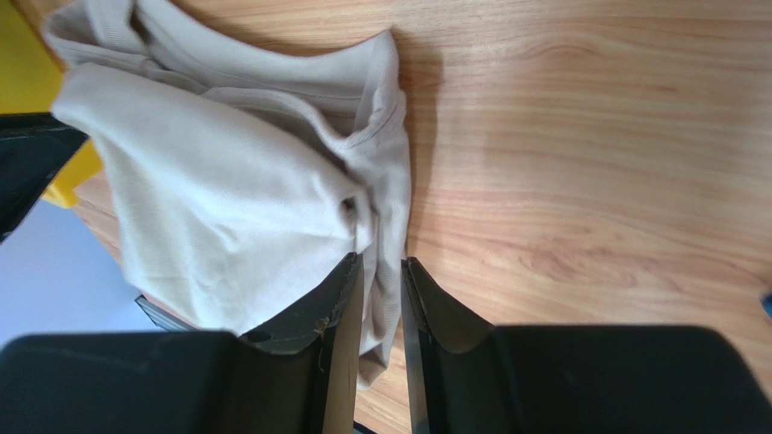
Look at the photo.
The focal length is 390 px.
Query: Could you work out how far sideways the hand has to go to line up with the beige fabric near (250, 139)? Tell me briefly.
Result: It comes to 2.2 inches to the left.
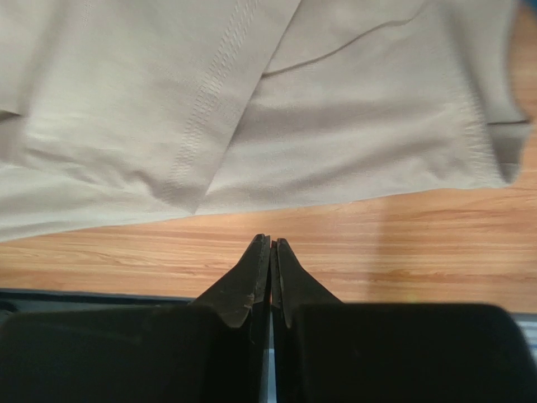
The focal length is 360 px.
Query: Could you work out how far sideways the hand has to go to line up with the beige cloth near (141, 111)? Tell me briefly.
Result: It comes to 3.1 inches to the left.
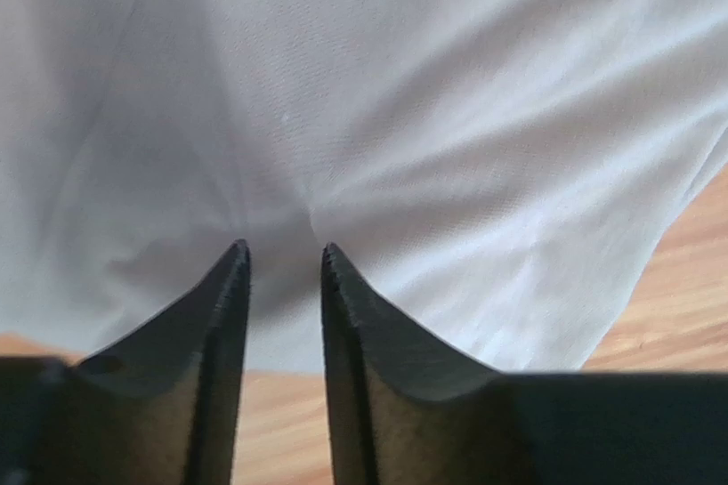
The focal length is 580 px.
Query: Could you work out how far sideways the hand has to go to line up with the cloth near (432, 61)? Tell me briefly.
Result: It comes to 1.4 inches to the right.
